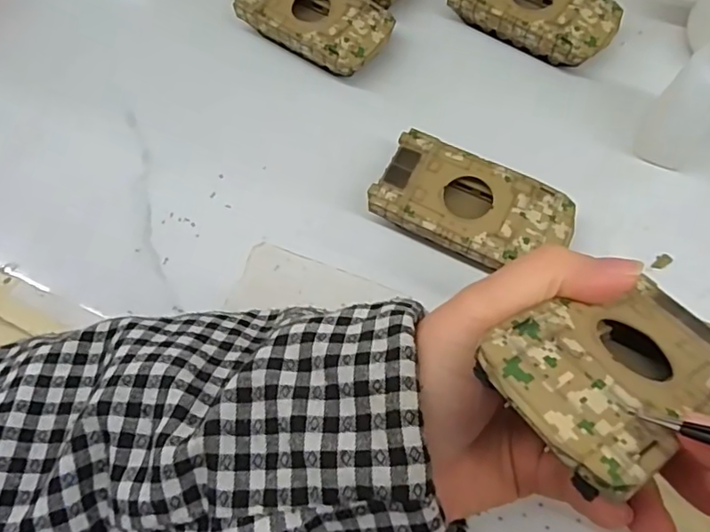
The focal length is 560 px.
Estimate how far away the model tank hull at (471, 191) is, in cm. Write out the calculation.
Opposite edges: (387, 164), (568, 246)
True size ≈ 10.3 cm
Apparent size = √((568 − 387)² + (246 − 164)²) = 199 px
Depth = focal length × true size / apparent size = 560 × 10.3 / 199 = 29.0 cm
